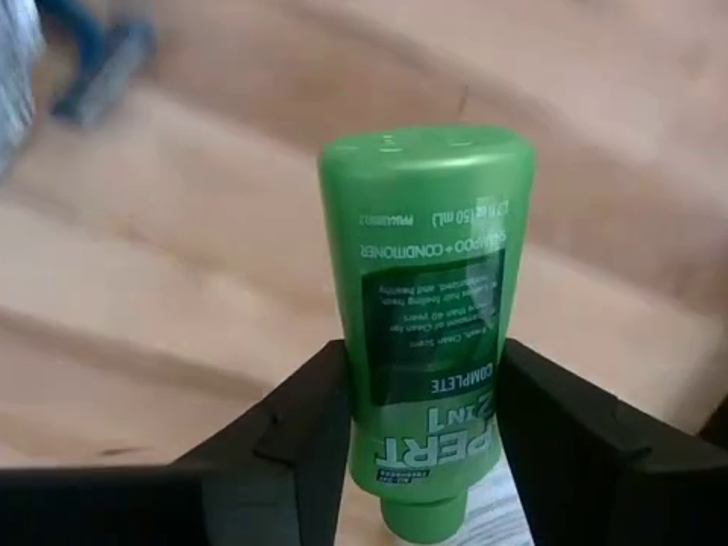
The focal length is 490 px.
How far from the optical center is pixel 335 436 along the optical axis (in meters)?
0.083

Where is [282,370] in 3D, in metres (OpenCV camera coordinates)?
(-0.032, 0.039, 0.195)

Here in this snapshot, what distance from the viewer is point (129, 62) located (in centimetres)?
13.8

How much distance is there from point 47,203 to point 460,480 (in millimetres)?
151

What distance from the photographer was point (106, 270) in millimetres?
172

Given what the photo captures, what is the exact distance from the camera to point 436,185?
0.264 ft

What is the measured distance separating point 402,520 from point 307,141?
0.116 metres

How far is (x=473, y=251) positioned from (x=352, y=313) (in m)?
0.026

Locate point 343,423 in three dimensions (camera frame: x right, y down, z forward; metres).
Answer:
(-0.004, 0.027, 0.088)

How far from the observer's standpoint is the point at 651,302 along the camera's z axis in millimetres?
203

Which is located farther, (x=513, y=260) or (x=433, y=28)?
(x=433, y=28)

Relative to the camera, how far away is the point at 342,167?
0.274 ft

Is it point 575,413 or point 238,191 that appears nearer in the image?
point 575,413

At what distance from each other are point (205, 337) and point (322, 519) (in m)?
0.124

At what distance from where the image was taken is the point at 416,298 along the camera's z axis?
0.287 feet

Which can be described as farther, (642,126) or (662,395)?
(662,395)

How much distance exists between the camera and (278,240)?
6.89 inches
